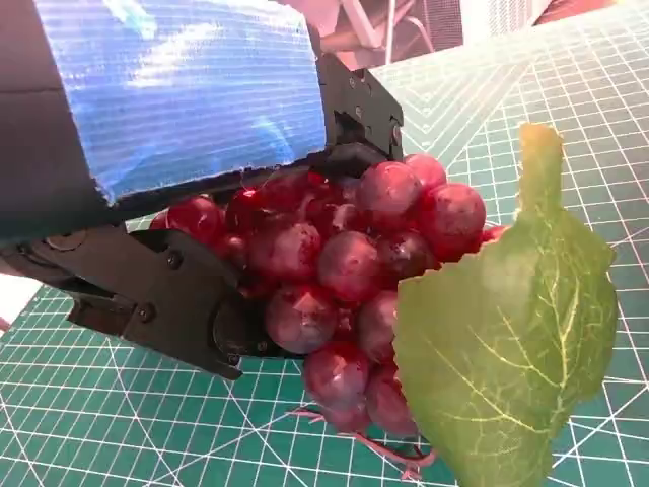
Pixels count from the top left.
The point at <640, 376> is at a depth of 10.1 centimeters.
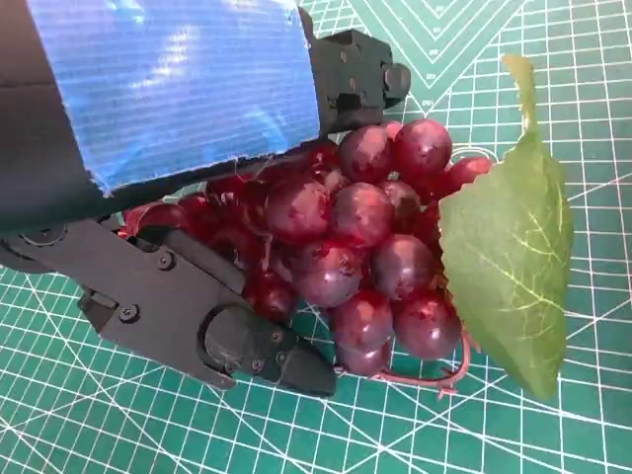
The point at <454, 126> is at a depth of 16.8 centimeters.
